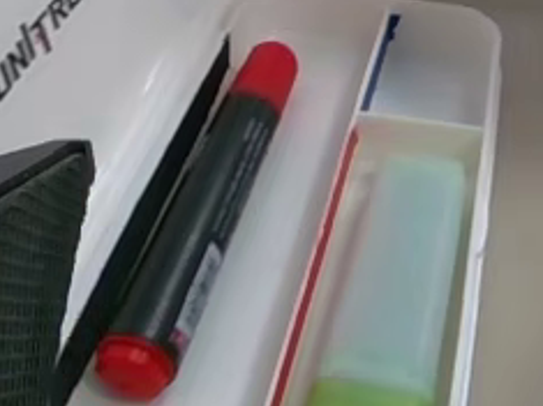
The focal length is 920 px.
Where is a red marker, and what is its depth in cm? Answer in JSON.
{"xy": [137, 358], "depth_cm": 19.5}
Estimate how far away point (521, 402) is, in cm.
19.7
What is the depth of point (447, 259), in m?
0.23
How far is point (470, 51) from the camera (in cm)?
29.8
